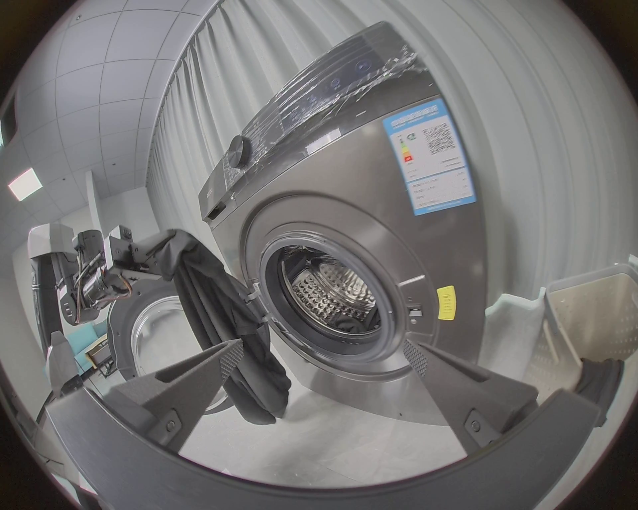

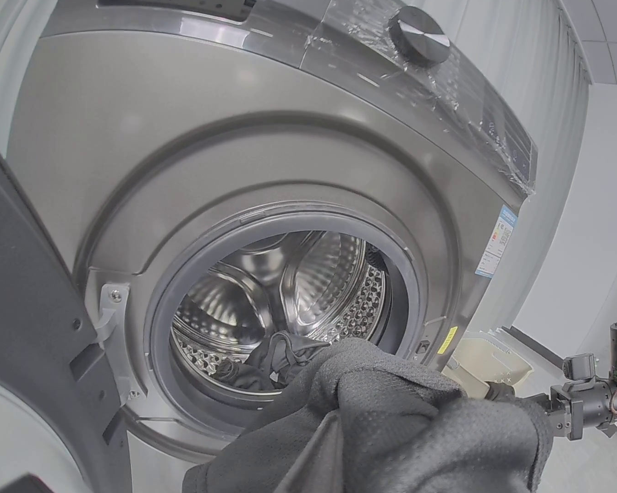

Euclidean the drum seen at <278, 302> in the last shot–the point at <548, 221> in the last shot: 223.2 centimetres
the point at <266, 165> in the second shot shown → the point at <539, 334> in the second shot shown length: 263.4 centimetres
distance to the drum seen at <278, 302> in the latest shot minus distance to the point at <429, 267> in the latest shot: 27.2 centimetres
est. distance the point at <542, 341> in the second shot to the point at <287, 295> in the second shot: 245.6 centimetres
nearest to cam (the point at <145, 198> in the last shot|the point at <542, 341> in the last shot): the point at <145, 198> in the last shot
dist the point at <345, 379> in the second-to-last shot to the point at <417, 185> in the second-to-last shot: 47.5 centimetres
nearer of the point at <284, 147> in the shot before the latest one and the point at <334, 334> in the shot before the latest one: the point at <284, 147> in the shot before the latest one
